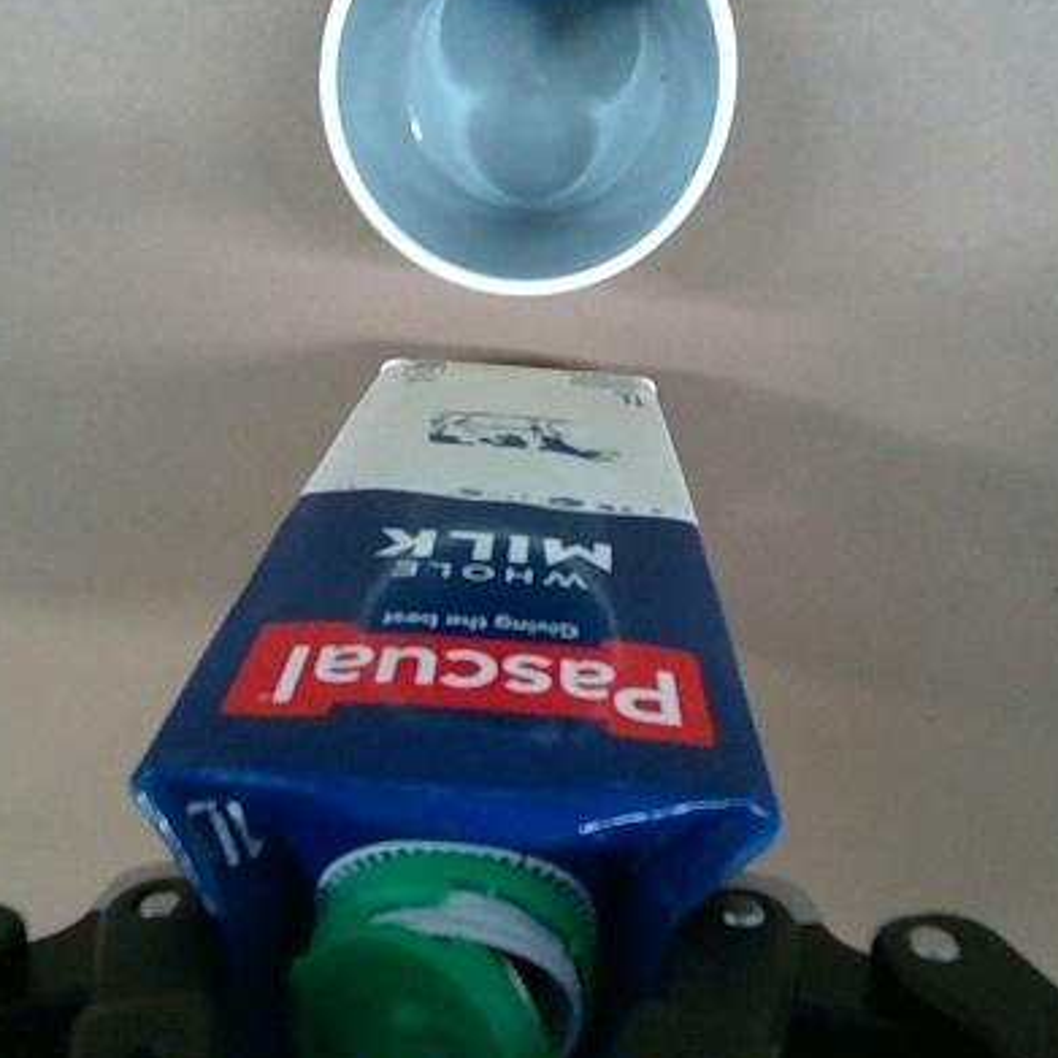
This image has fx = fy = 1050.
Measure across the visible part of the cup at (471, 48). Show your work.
Physical size: about 7.8 cm
Edges: (322, 52), (733, 42)
Apparent size = sqrt((733 - 322)^2 + (52 - 42)^2) = 411 px
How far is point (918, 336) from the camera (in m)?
0.32
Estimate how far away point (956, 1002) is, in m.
0.10
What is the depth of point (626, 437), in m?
0.23
